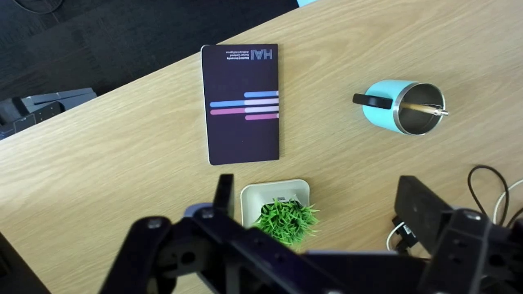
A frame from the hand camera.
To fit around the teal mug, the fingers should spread 9.2 centimeters.
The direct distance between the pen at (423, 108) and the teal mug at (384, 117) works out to 6.3 centimeters.
